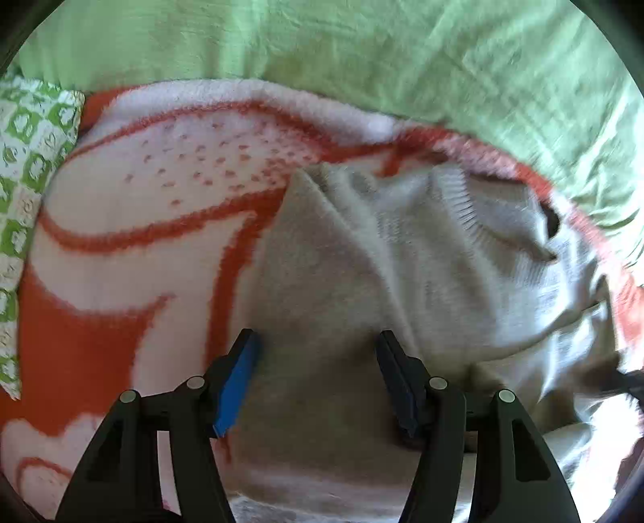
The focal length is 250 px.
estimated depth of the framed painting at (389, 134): no framed painting in view
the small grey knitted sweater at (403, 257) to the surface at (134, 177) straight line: 9.5 in
